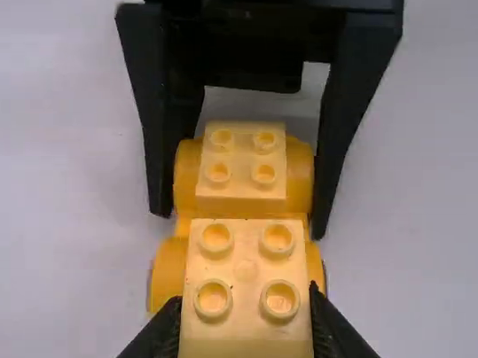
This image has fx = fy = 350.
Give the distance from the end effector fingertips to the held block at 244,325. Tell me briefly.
The held block at 244,325 is 12 millimeters away.
